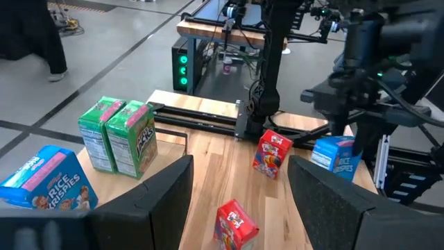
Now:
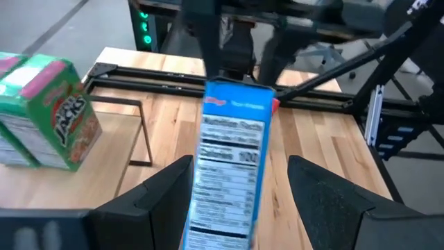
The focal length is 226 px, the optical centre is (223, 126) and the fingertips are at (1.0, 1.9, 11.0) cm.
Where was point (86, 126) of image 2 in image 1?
[150, 148]
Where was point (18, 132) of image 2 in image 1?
[115, 148]
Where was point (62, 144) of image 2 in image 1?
[137, 158]
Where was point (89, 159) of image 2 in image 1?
[148, 172]
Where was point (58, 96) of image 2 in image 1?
[141, 126]
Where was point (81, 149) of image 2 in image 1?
[145, 164]
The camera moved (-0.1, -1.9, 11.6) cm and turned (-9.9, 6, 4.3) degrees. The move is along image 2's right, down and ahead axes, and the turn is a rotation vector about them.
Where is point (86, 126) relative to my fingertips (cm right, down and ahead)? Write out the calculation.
In image 1: (150, 148)
Lens distortion: small
Without the rotation = (150, 148) rotated by (9.9, -6, -4.3) degrees = (124, 115)
Parallax in x = 124 - 86 = 38 px
Pixels from centre = 124 - 223 = -99 px
Depth = (focal length * move right - pixels from centre * move ahead) / parallax = (226 * (-0.1) - (-99) * 11.6) / 38 = (-22.6 - (-1148.4)) / 38 = 1125.8 / 38 = 29.6 cm
Right of the camera ≈ -18.1 cm
Down from the camera ≈ 0.0 cm
Offset = (right, down, depth) - fingertips = (-18.1, 0.0, 29.6) - (1.0, 1.9, 11.0) = (-19.1, -1.9, 18.6) cm
Would closing now pinch that exact spot? no
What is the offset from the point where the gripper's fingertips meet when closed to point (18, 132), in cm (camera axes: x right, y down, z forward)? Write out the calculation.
In image 1: (115, 148)
Lens distortion: small
Without the rotation = (115, 148) rotated by (9.9, -6, -4.3) degrees = (86, 118)
Parallax in x = 86 - 18 = 68 px
Pixels from centre = 86 - 223 = -137 px
Depth = (focal length * move right - pixels from centre * move ahead) / parallax = (226 * (-0.1) - (-137) * 11.6) / 68 = (-22.6 - (-1589.2)) / 68 = 1566.6 / 68 = 23.0 cm
Right of the camera ≈ -21.2 cm
Down from the camera ≈ 0.6 cm
Offset = (right, down, depth) - fingertips = (-21.2, 0.6, 23.0) - (1.0, 1.9, 11.0) = (-22.2, -1.3, 12.0) cm
Would closing now pinch that exact spot? no
